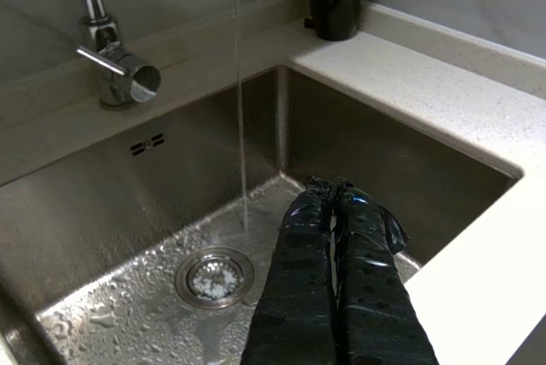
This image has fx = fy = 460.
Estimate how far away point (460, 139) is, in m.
0.55
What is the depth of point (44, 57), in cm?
57.8
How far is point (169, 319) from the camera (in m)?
0.63
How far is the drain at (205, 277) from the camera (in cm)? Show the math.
Real size ≈ 11.4 cm
Opposite edges: (175, 277), (253, 277)
Size in pixels = 253 - 175 = 78 px
Distance from the camera = focal length · real size / size in pixels = 460 · 11.4 / 78 = 67.2 cm
